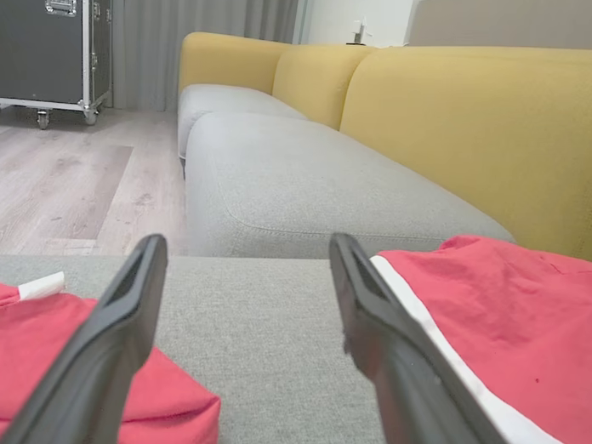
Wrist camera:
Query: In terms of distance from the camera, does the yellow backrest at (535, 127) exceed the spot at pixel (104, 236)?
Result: No.
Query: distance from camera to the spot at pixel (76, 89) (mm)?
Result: 2226 millimeters.
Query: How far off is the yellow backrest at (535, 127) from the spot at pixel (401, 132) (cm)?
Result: 47 centimeters.
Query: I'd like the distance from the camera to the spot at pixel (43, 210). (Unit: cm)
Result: 129 centimeters.
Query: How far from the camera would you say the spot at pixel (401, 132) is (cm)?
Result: 129 centimeters.
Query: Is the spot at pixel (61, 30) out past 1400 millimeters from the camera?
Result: Yes.
